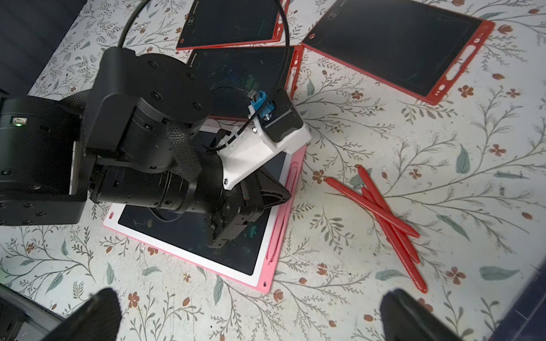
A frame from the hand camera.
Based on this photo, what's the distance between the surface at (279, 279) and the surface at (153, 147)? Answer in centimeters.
Best guess: 21.6 centimeters.
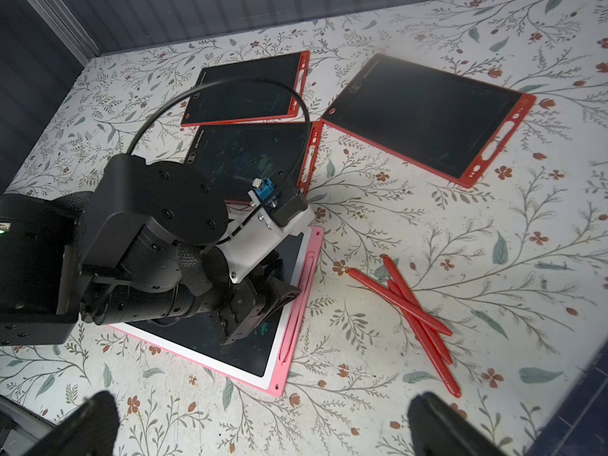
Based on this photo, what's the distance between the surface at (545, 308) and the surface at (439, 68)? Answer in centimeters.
Best guess: 32.3 centimeters.
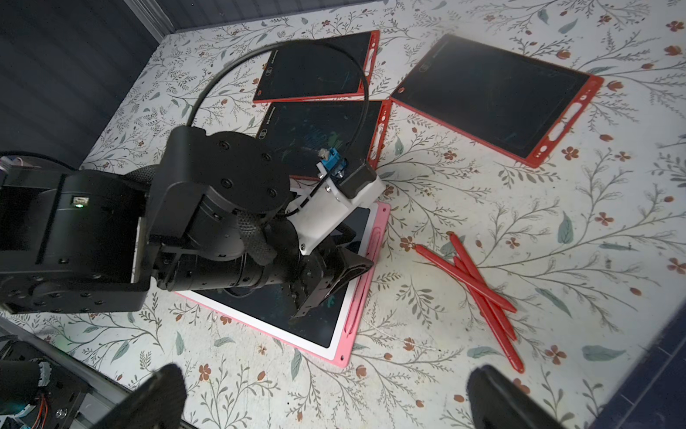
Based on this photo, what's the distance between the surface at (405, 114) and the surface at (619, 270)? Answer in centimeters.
Best guess: 29.3 centimeters.
